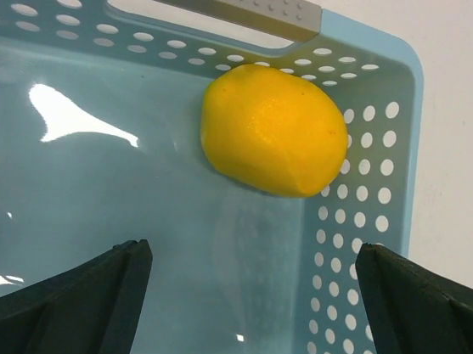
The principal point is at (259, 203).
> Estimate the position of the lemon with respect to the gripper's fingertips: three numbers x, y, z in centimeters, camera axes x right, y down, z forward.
(0.9, -5.1, 1.6)
